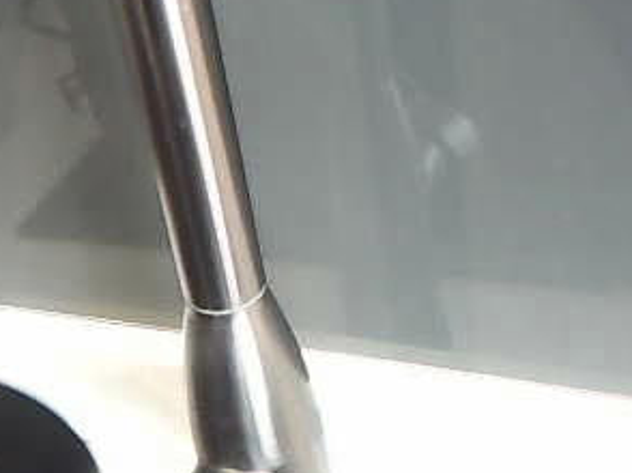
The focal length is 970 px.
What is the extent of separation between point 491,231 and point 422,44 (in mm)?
70

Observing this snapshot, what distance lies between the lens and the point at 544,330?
1.138 ft

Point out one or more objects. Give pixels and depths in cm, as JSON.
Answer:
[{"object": "faucet", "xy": [173, 119], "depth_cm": 23.8}]

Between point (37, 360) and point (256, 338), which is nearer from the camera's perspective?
point (256, 338)

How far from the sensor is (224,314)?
272 mm

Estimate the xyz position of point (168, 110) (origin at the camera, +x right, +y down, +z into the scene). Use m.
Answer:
(-0.036, -0.031, 0.236)

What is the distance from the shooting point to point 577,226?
1.048ft

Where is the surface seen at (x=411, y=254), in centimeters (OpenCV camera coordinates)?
(3.3, 0.6, 34.3)

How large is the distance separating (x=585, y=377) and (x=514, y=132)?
0.322 ft

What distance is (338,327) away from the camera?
37.4 cm

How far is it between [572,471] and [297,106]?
0.17 meters

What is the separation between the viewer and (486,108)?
30.3 centimetres

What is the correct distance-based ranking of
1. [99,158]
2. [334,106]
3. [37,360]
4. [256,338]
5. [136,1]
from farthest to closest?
[37,360] → [99,158] → [334,106] → [256,338] → [136,1]

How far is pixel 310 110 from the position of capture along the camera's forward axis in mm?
319

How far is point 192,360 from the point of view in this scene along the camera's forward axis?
0.930 feet

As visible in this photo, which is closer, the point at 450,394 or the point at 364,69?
the point at 364,69

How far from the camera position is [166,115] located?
237 millimetres

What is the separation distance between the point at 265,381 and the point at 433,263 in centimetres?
8.7
